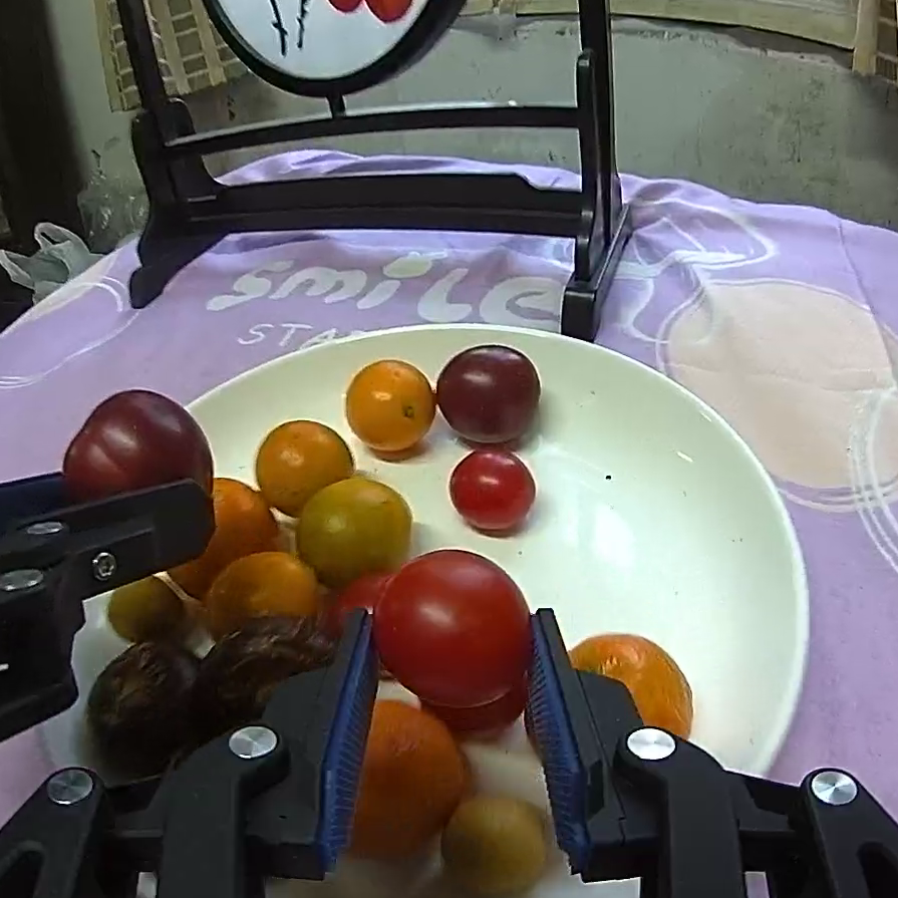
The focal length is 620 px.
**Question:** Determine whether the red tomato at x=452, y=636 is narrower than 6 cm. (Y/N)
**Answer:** Y.

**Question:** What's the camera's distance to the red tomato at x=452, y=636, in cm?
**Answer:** Approximately 10.8 cm.

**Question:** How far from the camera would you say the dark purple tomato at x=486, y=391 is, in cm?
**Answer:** Approximately 24.1 cm.

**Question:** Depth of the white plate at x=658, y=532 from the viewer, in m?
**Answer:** Approximately 0.215 m.

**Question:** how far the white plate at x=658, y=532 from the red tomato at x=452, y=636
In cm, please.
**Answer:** Approximately 13.1 cm.

